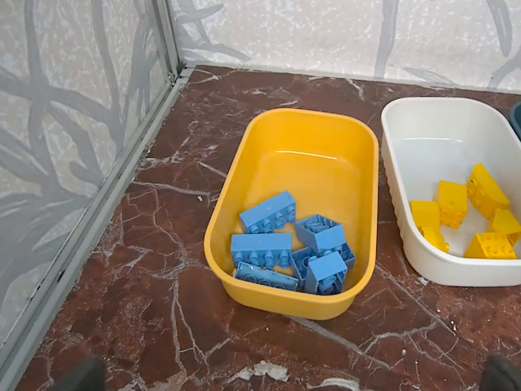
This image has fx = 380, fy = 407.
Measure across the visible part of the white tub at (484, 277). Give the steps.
Actual size: about 24.7 cm
Edges: (454, 97), (499, 287)
Size in the image = sqrt((499 - 454)^2 + (287 - 97)^2) = 195 px
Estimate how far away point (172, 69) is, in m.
0.717
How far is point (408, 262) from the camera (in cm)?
42.5
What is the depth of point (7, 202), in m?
0.401
